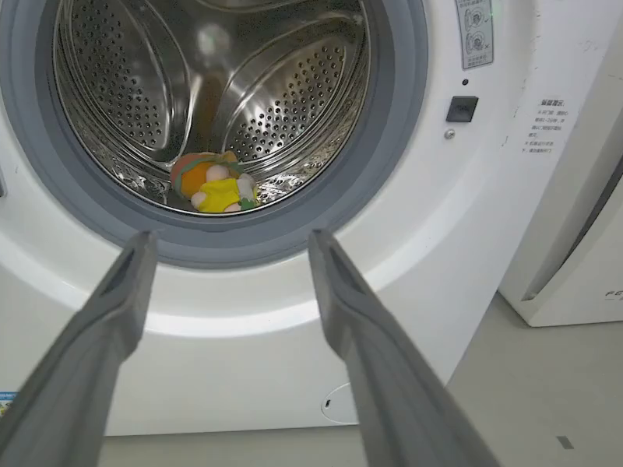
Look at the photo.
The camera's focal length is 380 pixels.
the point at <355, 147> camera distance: 0.39 metres
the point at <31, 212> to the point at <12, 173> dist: 0.04 metres
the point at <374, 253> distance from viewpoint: 0.42 metres
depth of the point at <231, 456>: 0.54 metres
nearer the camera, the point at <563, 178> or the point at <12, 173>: the point at <12, 173>
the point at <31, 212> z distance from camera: 0.31 metres
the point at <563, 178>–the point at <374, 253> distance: 0.49 metres
